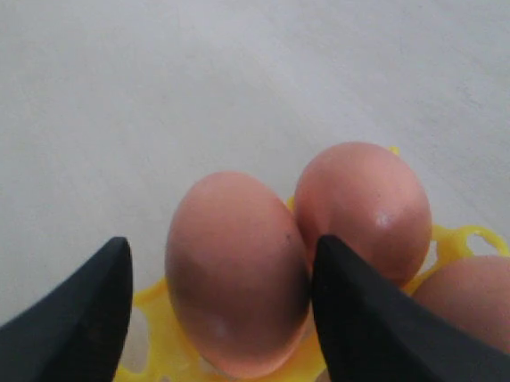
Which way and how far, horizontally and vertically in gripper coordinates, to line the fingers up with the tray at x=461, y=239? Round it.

It's 10 centimetres right and 3 centimetres down.

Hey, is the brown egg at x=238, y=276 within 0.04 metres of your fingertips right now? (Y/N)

Y

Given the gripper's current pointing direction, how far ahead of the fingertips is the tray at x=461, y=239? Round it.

Approx. 6 centimetres.

